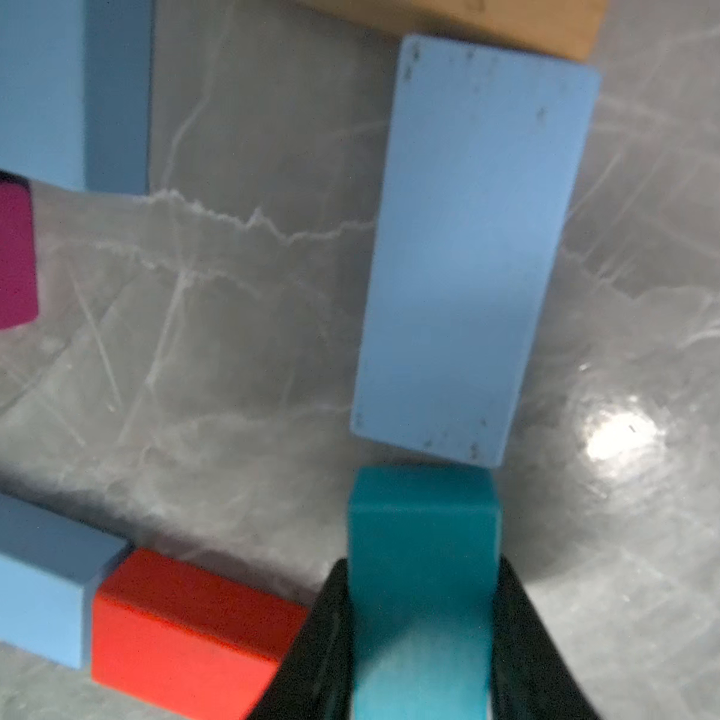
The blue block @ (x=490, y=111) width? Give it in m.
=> 0.028 m.
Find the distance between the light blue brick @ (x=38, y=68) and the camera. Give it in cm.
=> 6.5 cm.
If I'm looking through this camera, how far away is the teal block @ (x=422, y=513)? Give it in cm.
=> 7.7 cm.
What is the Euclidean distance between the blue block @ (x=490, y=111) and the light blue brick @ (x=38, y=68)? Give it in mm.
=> 72 mm.
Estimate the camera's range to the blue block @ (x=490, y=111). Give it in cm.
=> 5.9 cm.
